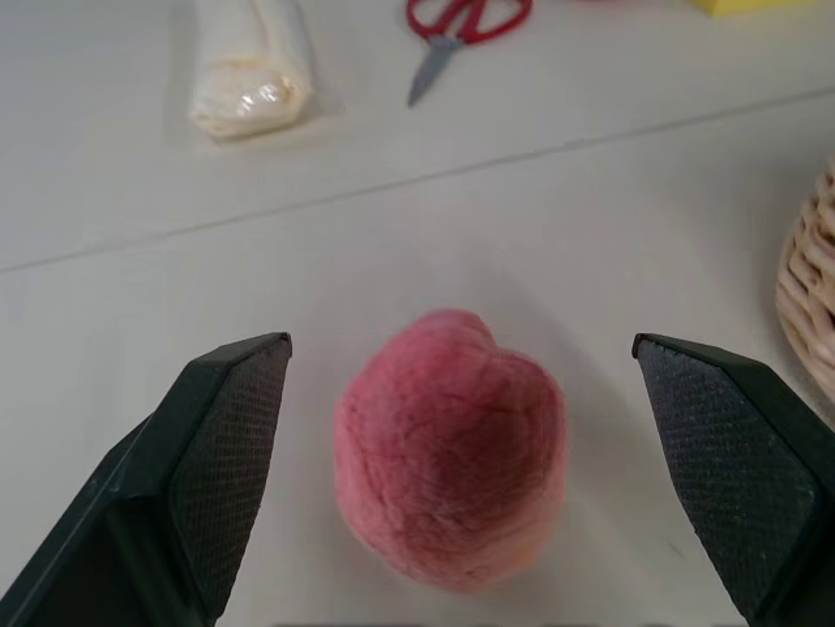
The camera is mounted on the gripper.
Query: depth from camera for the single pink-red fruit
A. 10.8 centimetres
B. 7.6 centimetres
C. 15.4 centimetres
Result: A. 10.8 centimetres
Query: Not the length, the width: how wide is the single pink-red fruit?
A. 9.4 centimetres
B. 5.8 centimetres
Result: B. 5.8 centimetres
